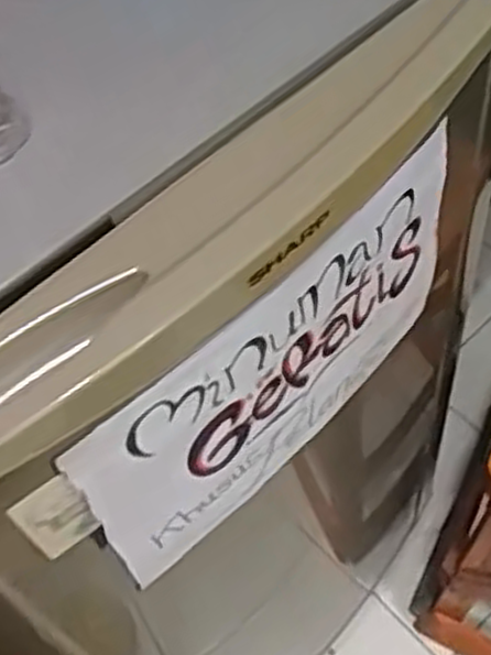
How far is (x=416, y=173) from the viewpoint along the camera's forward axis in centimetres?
49.5

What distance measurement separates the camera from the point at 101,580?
116.3 centimetres

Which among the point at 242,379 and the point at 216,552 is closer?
the point at 242,379

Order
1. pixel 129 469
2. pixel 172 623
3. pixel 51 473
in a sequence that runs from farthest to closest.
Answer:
pixel 172 623, pixel 129 469, pixel 51 473

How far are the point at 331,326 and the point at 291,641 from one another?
795mm

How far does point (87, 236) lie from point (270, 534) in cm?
87.7

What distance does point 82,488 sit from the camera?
1.419ft

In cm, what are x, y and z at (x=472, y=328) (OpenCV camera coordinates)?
(39.6, 0.0, 146.9)

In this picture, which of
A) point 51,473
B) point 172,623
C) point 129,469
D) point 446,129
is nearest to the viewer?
point 51,473

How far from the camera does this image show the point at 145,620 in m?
1.193

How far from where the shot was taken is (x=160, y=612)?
119.5 centimetres

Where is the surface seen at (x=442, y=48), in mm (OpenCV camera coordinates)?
(113, -159, 466)

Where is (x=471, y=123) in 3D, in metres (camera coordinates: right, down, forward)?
(0.148, -0.133, 0.537)

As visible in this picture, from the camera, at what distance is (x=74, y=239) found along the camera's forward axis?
0.435 m

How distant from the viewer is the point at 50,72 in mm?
483

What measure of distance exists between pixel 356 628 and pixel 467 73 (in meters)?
0.920

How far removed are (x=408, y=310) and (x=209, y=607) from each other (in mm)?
720

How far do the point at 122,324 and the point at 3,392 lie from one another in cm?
6.1

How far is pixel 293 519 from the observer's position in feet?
4.100

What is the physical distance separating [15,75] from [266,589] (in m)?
0.915

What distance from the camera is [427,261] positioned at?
0.594 m

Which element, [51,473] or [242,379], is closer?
[51,473]

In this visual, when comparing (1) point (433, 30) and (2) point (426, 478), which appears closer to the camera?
(1) point (433, 30)
